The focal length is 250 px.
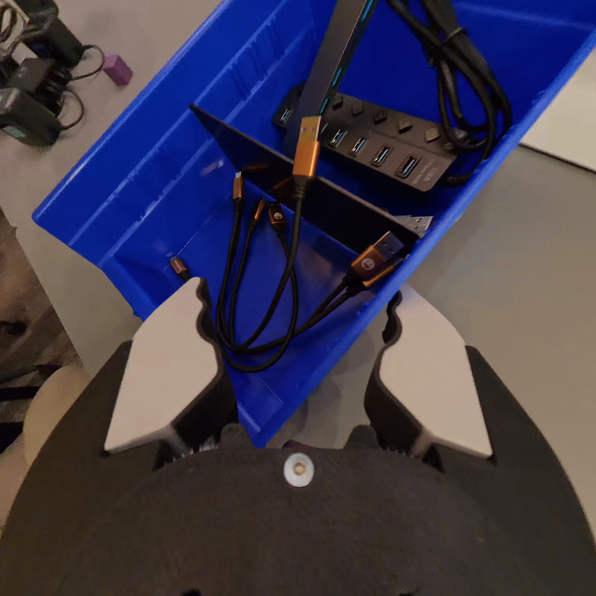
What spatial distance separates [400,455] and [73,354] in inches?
62.40

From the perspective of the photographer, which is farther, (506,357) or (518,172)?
(518,172)

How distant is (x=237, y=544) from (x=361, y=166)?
20.8cm

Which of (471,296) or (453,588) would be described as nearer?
(453,588)

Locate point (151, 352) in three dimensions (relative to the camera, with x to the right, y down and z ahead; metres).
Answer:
(-0.047, 0.017, 0.080)

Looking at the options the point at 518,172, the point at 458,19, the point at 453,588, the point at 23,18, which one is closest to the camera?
the point at 453,588

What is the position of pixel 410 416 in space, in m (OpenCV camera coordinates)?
(0.028, 0.030, 0.063)

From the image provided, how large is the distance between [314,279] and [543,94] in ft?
0.487

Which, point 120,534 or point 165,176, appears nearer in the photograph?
point 120,534

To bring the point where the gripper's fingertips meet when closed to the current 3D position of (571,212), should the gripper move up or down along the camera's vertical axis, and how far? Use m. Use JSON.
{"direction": "up", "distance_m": 0.050}

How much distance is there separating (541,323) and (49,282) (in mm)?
483

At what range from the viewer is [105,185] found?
17.6 cm

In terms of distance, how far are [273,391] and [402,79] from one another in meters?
0.256

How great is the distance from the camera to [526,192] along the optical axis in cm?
18.8

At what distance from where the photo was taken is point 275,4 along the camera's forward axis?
183 mm

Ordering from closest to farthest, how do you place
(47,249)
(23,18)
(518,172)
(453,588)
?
(453,588), (518,172), (47,249), (23,18)

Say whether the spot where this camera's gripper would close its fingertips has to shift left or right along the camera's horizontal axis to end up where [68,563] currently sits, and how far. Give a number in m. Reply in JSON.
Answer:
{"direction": "left", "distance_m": 0.036}

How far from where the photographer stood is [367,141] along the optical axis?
0.599ft

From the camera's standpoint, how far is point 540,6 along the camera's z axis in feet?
0.419

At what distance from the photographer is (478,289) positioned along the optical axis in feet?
0.591

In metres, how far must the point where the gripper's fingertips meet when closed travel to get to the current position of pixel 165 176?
0.146

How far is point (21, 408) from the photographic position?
45.17 inches

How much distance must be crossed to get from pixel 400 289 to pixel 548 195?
16.9cm

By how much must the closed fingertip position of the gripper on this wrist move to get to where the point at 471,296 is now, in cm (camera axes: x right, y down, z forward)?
(12.4, 0.9, 3.6)

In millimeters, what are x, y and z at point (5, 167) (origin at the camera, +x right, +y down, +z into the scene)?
(-487, -218, 416)

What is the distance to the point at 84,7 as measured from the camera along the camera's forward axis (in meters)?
0.492

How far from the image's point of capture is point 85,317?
27.3cm
